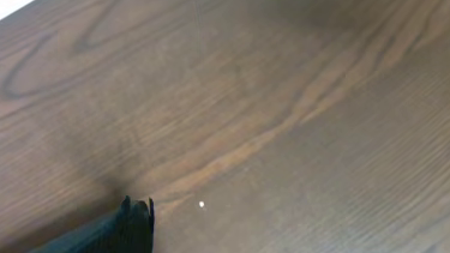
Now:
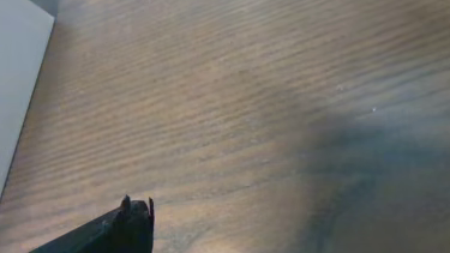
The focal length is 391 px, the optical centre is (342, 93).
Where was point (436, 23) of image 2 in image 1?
[376, 199]
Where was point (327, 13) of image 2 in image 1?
[319, 203]
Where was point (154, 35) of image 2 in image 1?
[220, 236]
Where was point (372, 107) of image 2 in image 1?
[359, 252]
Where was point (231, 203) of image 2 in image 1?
out of view
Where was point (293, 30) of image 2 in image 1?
[304, 217]
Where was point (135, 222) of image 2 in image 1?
on the gripper
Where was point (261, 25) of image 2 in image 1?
[284, 217]
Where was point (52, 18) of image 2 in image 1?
hidden
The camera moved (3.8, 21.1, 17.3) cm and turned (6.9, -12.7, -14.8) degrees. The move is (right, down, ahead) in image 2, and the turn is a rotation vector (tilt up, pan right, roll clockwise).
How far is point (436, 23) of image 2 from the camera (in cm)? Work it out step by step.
Same point in image 1: (376, 199)
Lens distortion: small
With the camera's turn undone = (376, 199) rotated by (-6.9, 12.7, 14.8) degrees = (431, 274)
Disparity in y = 274 - 23 = 251 px
Pixels from centre = 274 - 93 = 181 px
Depth = (focal length · move down - pixels from centre · move ahead) / disparity = (391 · 21.1 - 181 · 17.3) / 251 = (8250.1 - 3131.3) / 251 = 5118.8 / 251 = 20.4 cm
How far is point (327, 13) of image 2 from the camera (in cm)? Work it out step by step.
Same point in image 1: (319, 203)
Lens distortion: small
With the camera's turn undone = (319, 203) rotated by (-6.9, 12.7, 14.8) degrees = (371, 257)
Disparity in y = 257 - 13 = 244 px
Pixels from centre = 257 - 93 = 164 px
Depth = (focal length · move down - pixels from centre · move ahead) / disparity = (391 · 21.1 - 164 · 17.3) / 244 = (8250.1 - 2837.2) / 244 = 5412.9 / 244 = 22.2 cm
